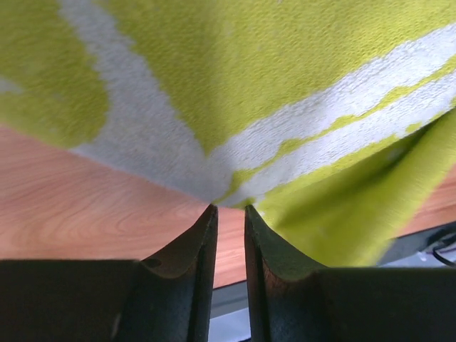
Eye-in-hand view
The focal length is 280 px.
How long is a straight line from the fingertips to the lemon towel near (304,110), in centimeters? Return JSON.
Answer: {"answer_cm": 7.3}
